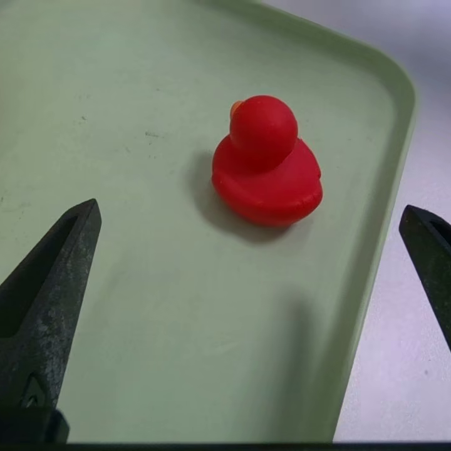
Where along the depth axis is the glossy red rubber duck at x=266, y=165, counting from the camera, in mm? 158 millimeters from the camera.
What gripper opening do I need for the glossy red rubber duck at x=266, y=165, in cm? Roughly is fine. Maybe 4 centimeters.
